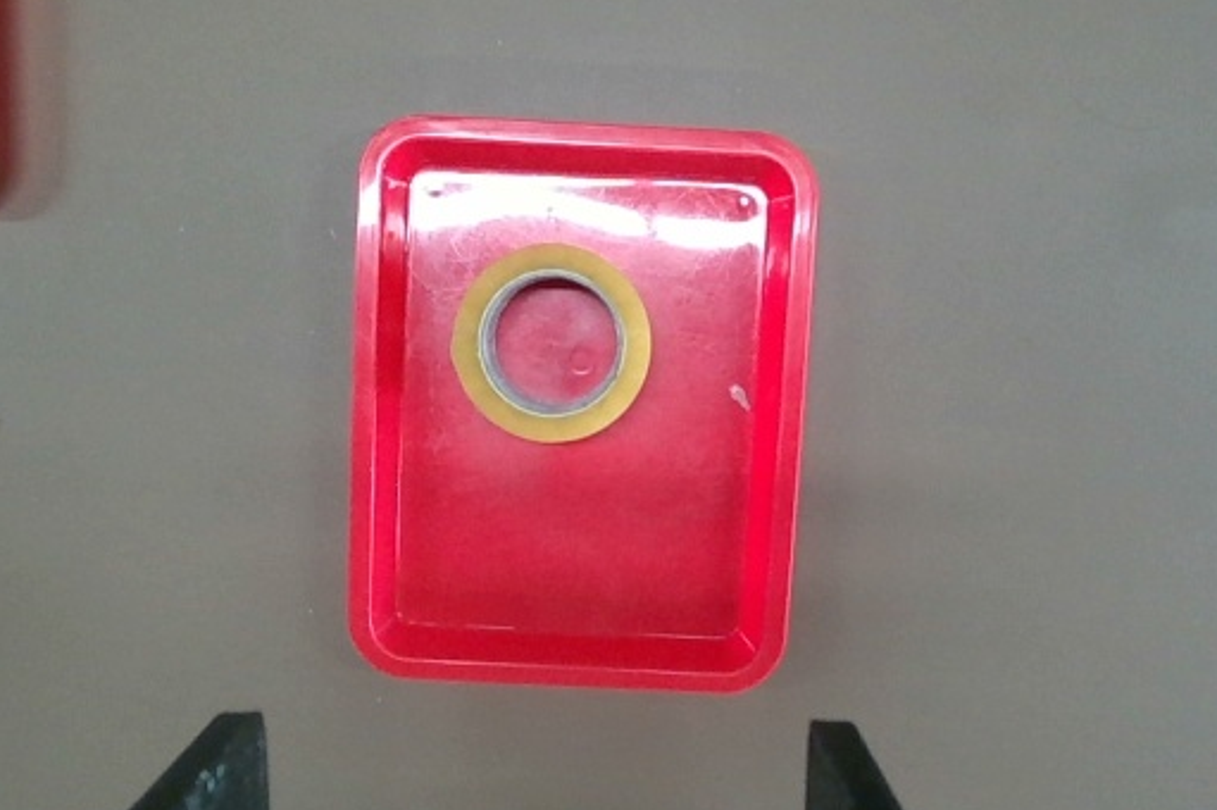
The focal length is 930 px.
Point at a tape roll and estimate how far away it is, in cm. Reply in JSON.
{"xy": [534, 420], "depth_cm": 52.3}
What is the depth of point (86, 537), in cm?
58.1
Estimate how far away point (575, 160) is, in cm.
54.7
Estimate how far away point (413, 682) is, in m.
0.59
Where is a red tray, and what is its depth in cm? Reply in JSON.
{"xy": [534, 546], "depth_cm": 58.0}
